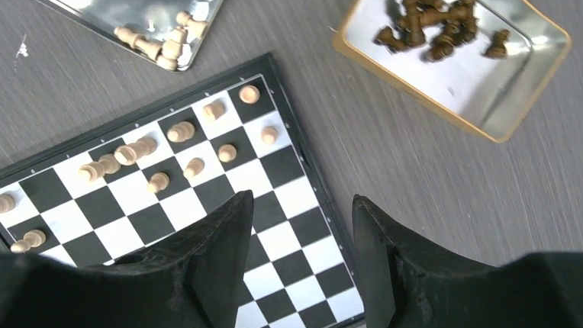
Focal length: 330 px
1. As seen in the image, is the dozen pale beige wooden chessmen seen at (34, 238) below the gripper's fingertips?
yes
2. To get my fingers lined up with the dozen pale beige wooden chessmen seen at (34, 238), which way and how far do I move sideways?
0.256 meters left
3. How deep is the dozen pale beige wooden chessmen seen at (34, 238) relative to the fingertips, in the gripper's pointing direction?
0.059 meters
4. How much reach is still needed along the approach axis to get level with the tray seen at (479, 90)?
0.202 meters
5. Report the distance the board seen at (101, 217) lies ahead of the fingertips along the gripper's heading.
0.080 meters
